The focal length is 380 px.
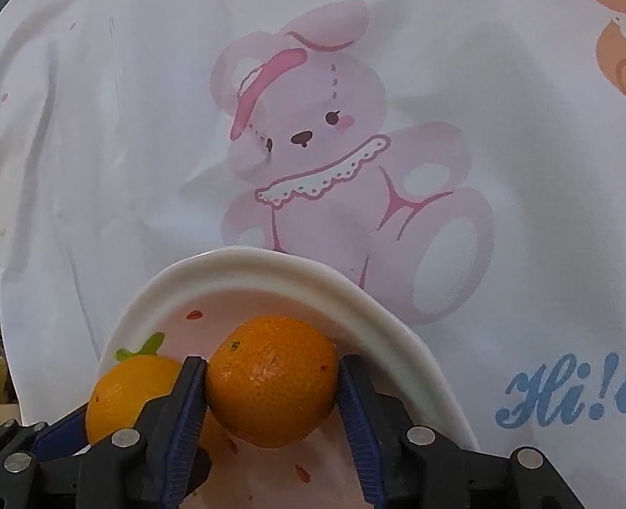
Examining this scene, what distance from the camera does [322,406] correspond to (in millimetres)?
103

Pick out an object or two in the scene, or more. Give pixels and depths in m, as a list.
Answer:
- large orange (127, 396): 0.124 m
- smaller mandarin (272, 389): 0.097 m

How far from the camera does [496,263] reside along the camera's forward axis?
0.339 feet

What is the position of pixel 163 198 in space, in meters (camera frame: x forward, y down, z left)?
(0.176, -0.029, 0.074)

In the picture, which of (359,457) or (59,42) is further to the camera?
(59,42)

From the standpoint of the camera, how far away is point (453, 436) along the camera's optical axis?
0.294 ft

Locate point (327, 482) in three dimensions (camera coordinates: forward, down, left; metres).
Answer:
(0.128, 0.088, -0.008)

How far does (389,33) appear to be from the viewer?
129 millimetres

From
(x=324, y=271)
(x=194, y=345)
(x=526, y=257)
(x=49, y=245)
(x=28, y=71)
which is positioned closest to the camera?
(x=526, y=257)

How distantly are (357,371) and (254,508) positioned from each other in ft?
0.316

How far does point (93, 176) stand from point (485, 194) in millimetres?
228

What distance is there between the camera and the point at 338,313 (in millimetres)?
118

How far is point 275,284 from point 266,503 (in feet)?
0.325

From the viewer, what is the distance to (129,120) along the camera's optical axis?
20.2 centimetres

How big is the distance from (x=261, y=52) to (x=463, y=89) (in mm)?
100

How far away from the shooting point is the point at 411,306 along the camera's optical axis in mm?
118

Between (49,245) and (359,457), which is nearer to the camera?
(359,457)

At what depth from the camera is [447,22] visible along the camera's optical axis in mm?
115
